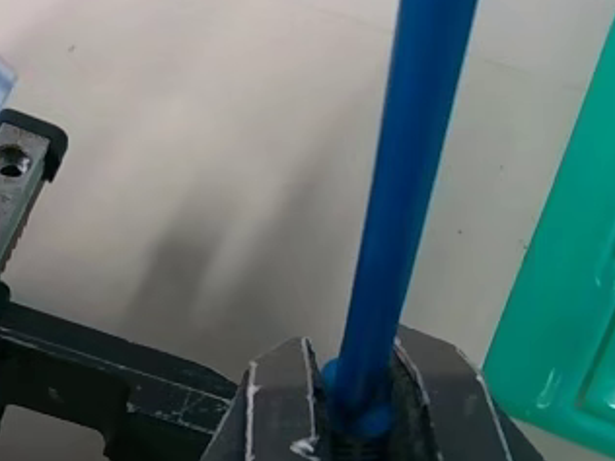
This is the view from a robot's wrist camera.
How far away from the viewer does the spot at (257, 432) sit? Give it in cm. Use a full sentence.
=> The z-distance from the camera to the spot at (257, 432) is 7.0 centimeters.
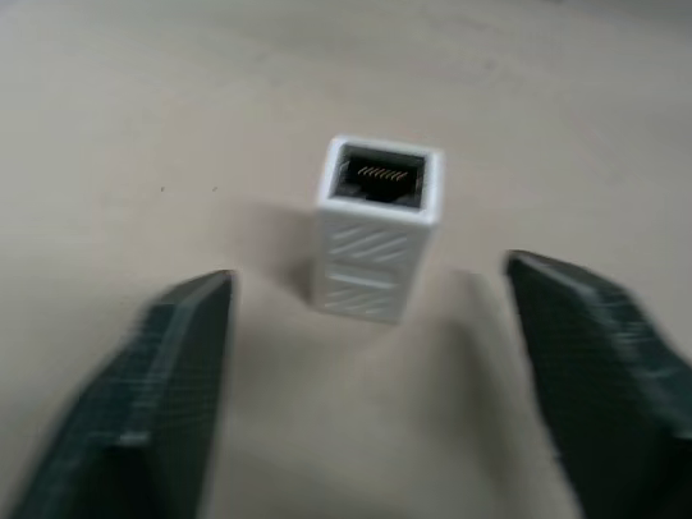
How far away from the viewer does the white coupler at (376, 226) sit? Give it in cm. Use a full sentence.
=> The z-distance from the camera to the white coupler at (376, 226) is 8.5 centimeters.
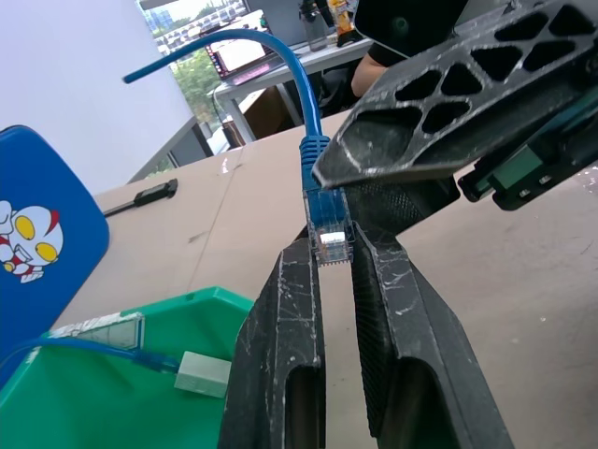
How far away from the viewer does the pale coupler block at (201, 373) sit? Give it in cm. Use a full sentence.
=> The z-distance from the camera to the pale coupler block at (201, 373) is 23.5 centimeters.
